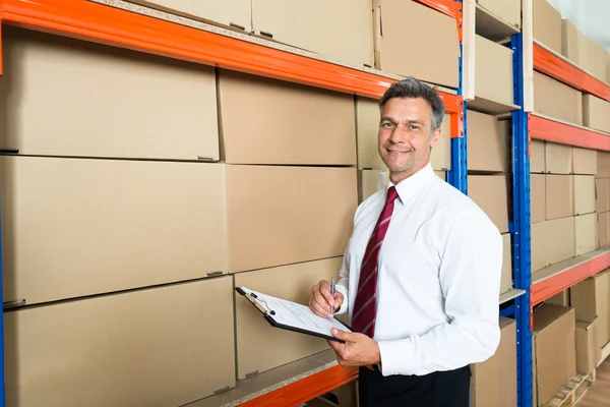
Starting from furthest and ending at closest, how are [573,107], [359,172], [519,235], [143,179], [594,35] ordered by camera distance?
1. [594,35]
2. [573,107]
3. [519,235]
4. [359,172]
5. [143,179]

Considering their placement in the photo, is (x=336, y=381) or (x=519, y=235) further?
(x=519, y=235)

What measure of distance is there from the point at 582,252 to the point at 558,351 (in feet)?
2.59

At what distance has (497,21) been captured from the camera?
1920mm

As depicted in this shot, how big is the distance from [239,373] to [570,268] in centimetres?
225

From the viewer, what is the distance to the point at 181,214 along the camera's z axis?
37.2 inches

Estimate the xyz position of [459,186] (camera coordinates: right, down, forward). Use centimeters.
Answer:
(65, -7, 168)

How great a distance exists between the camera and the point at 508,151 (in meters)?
2.18

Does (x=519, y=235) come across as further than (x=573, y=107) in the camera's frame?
No

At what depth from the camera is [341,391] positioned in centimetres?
155

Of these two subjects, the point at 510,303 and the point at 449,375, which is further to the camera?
the point at 510,303

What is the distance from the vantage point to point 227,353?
1019 millimetres

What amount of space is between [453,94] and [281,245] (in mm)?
998

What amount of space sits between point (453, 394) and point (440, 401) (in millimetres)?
46

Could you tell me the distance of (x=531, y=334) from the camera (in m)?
2.12

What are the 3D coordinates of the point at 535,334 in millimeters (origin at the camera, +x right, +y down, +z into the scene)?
(1237, 702, 2135)

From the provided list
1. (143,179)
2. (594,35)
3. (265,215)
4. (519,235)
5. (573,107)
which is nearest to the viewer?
(143,179)

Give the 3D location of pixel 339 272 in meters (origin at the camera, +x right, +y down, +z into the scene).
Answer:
(0.11, 0.23, 1.32)

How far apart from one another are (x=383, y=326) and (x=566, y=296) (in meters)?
2.64

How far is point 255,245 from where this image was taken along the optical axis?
1.08m

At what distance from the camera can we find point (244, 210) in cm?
106

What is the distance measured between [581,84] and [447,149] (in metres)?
1.65

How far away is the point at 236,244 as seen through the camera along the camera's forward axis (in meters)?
1.04
